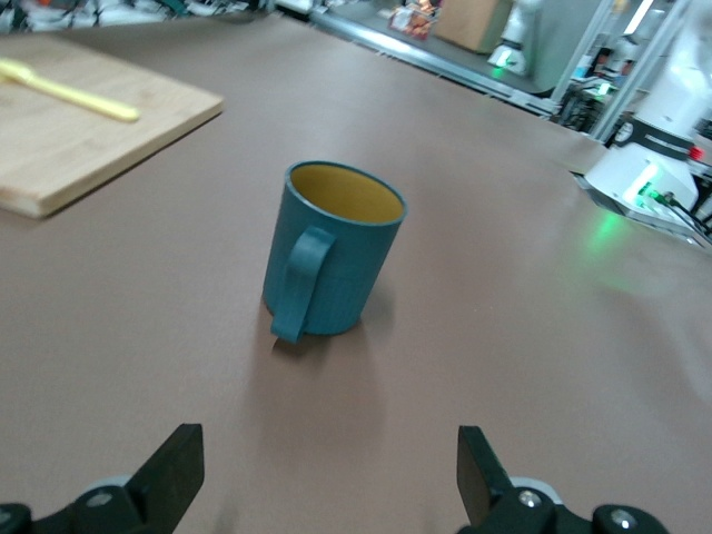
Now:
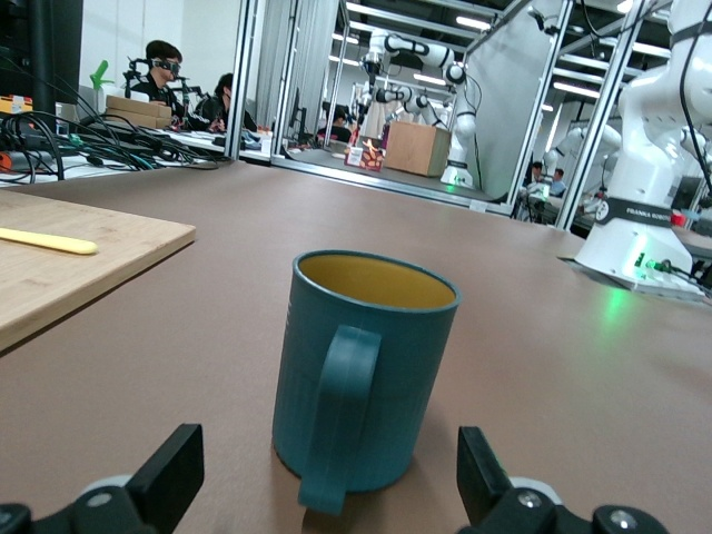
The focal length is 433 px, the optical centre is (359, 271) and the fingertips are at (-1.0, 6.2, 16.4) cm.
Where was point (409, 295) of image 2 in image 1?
[367, 208]
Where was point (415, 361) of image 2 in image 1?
[360, 257]
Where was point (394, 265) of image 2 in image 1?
[368, 179]
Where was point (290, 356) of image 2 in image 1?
[278, 238]
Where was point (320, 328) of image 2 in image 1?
[297, 224]
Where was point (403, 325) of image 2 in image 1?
[352, 232]
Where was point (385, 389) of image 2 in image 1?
[336, 272]
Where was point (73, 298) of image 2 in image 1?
[120, 163]
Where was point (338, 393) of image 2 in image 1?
[299, 269]
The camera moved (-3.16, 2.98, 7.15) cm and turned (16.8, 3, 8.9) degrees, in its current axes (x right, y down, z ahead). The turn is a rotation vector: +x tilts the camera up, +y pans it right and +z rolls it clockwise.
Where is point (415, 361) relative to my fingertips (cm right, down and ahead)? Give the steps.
Same point in image 1: (360, 257)
Lens distortion: small
With the camera's turn undone = (360, 257) rotated by (-16.8, -3, -8.9) degrees = (345, 388)
Shift in x = 345 - 415 = -70 px
Pixels from centre = 345 - 359 = -14 px
Depth = (focal length · move right - pixels from centre · move ahead) / shift = (433 · (-3.16) - (-14) · 7.15) / (-70) = (-1368.28 - (-100.1)) / (-70) = -1268.18 / (-70) = 18.1 cm
Right of the camera = (x - centre x) · depth / focal length = (415 - 359) · 18.1 / 433 = 2.3 cm
Down from the camera = (y - centre y) · depth / focal length = (361 - 271) · 18.1 / 433 = 3.8 cm
From the fingertips = (right, down, depth) - fingertips = (2.3, 3.8, 18.1) - (-1.0, 6.2, 16.4) = (3.3, -2.4, 1.7) cm
Between the fingers? no
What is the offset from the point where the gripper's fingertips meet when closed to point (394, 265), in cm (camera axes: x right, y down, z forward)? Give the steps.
Same point in image 1: (368, 179)
Lens distortion: small
With the camera's turn undone = (368, 179) rotated by (-16.8, -3, -8.9) degrees = (341, 308)
Shift in x = 341 - 394 = -53 px
Pixels from centre = 341 - 359 = -18 px
Depth = (focal length · move right - pixels from centre · move ahead) / shift = (433 · (-3.16) - (-18) · 7.15) / (-53) = (-1368.28 - (-128.7)) / (-53) = -1239.58 / (-53) = 23.4 cm
Right of the camera = (x - centre x) · depth / focal length = (394 - 359) · 23.4 / 433 = 1.9 cm
Down from the camera = (y - centre y) · depth / focal length = (265 - 271) · 23.4 / 433 = -0.3 cm
From the fingertips = (right, down, depth) - fingertips = (1.9, -0.3, 23.4) - (-1.0, 6.2, 16.4) = (2.9, -6.5, 7.0) cm
Between the fingers? no
